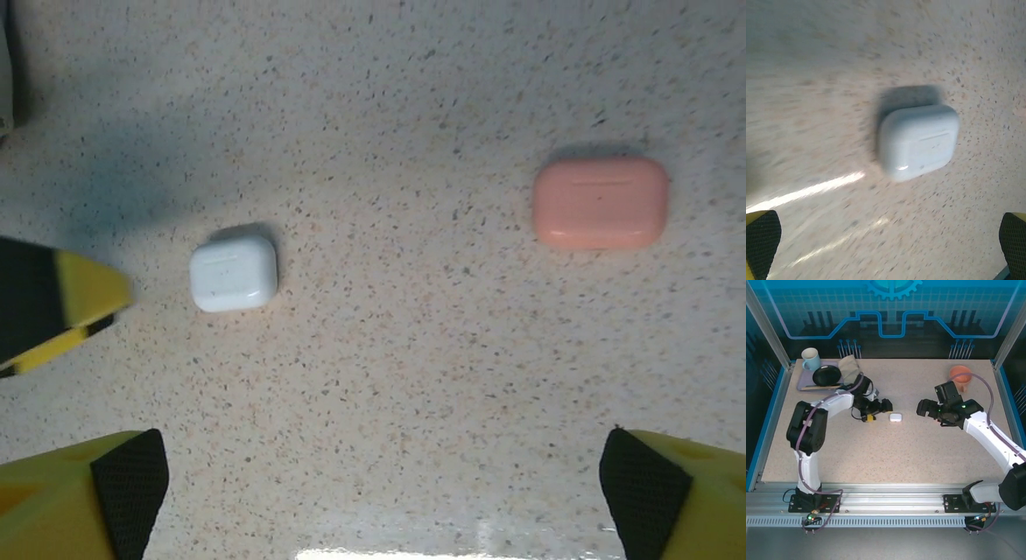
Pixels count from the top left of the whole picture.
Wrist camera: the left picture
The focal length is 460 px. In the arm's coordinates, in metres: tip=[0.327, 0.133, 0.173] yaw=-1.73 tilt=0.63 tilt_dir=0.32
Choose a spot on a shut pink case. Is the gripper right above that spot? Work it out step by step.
Shut pink case: pixel (600, 200)
Where the gripper would land: (476, 374)
Gap right in the image ≈ 0.062 m
Gap up in the image ≈ 0.083 m
Image right, in the arm's axes = (cos(yaw), sin(yaw)) = (cos(-1.73), sin(-1.73)) = (-0.159, -0.987)
Image up, in the arm's axes = (-sin(yaw), cos(yaw)) = (0.987, -0.159)
Move = gap right × image right + gap up × image up = 0.062 × (-0.159, -0.987) + 0.083 × (0.987, -0.159) = (0.072, -0.074) m
Goal = tip + move = (0.327, 0.133) + (0.072, -0.074) = (0.399, 0.059) m
Length of the move = √(0.072² + (-0.074)²) = 0.103 m
Lined up (within 0.02 m)? 0.103 ≥ 0.02, so no
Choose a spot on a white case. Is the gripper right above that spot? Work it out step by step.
White case: pixel (232, 273)
Where the gripper would land: (476, 374)
Gap right in the image ≈ -0.142 m
Gap up in the image ≈ 0.059 m
Image right, in the arm's axes = (cos(yaw), sin(yaw)) = (cos(-1.73), sin(-1.73)) = (-0.159, -0.987)
Image up, in the arm's axes = (-sin(yaw), cos(yaw)) = (0.987, -0.159)
Move = gap right × image right + gap up × image up = -0.142 × (-0.159, -0.987) + 0.059 × (0.987, -0.159) = (0.081, 0.131) m
Goal = tip + move = (0.327, 0.133) + (0.081, 0.131) = (0.408, 0.264) m
Length of the move = √(0.081² + 0.131²) = 0.154 m
Lined up (within 0.02 m)? 0.154 ≥ 0.02, so no
